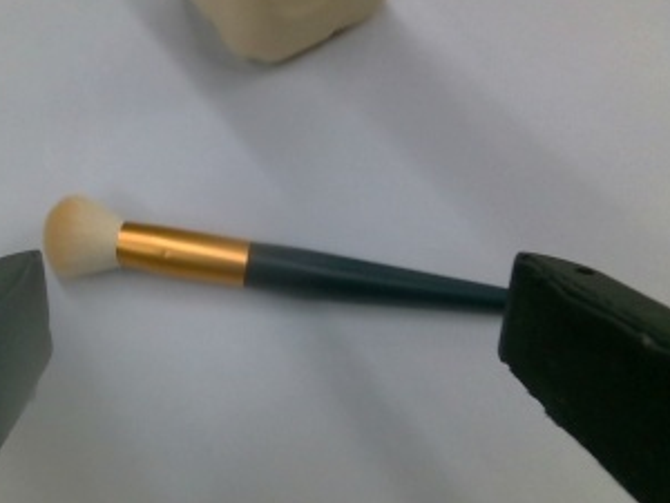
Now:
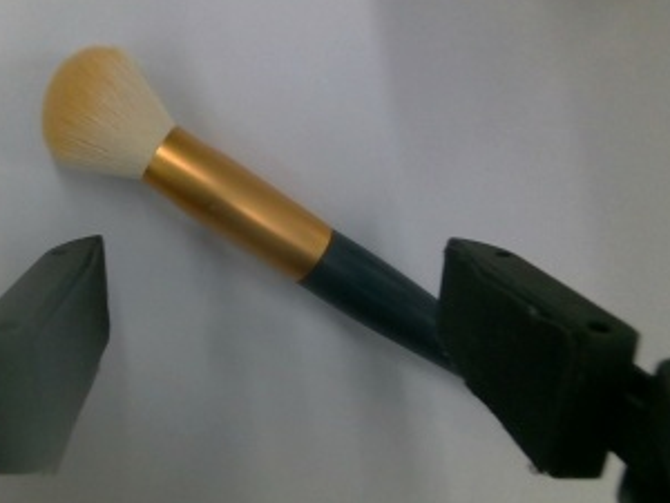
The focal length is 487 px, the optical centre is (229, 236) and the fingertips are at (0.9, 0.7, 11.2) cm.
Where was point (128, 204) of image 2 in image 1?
[116, 289]
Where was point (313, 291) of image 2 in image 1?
[258, 286]
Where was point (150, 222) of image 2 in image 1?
[135, 296]
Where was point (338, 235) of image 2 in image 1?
[258, 243]
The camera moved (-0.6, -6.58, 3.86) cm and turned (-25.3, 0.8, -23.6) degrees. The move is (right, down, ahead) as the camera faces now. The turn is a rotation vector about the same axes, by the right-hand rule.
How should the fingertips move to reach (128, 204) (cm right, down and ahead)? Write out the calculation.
Match in image 1: (116, 289)
Lens distortion: small
With the camera's turn undone = (116, 289) rotated by (25.3, -0.8, 23.6) degrees = (134, 17)
Shift in y = 17 − 204 = -187 px
Pixels from centre = 17 − 236 = -219 px
Depth = (focal length × move down − pixels from centre × move ahead) ÷ shift = (487 × (-6.58) − (-219) × 3.86) ÷ (-187) = (-3204.46 − (-845.34)) ÷ (-187) = -2359.12 ÷ (-187) = 12.6 cm
Right of the camera = (x − centre x) × depth ÷ focal length = (128 − 229) × 12.6 ÷ 487 = -2.6 cm
Down from the camera = (y − centre y) × depth ÷ focal length = (204 − 236) × 12.6 ÷ 487 = -0.8 cm
From the fingertips = (right, down, depth) − fingertips = (-2.6, -0.8, 12.6) − (0.9, 0.7, 11.2) = (-3.5, -1.5, 1.4) cm
Would closing now pinch that exact spot? no
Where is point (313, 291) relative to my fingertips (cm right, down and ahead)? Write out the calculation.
Match in image 1: (258, 286)
Lens distortion: small
With the camera's turn undone = (258, 286) rotated by (25.3, -0.8, 23.6) degrees = (275, 77)
Shift in y = 77 − 291 = -214 px
Pixels from centre = 77 − 236 = -159 px
Depth = (focal length × move down − pixels from centre × move ahead) ÷ shift = (487 × (-6.58) − (-159) × 3.86) ÷ (-214) = (-3204.46 − (-613.74)) ÷ (-214) = -2590.72 ÷ (-214) = 12.1 cm
Right of the camera = (x − centre x) × depth ÷ focal length = (313 − 229) × 12.1 ÷ 487 = 2.1 cm
Down from the camera = (y − centre y) × depth ÷ focal length = (291 − 236) × 12.1 ÷ 487 = 1.4 cm
From the fingertips = (right, down, depth) − fingertips = (2.1, 1.4, 12.1) − (0.9, 0.7, 11.2) = (1.2, 0.7, 0.9) cm
Would closing now pinch that exact spot? maybe
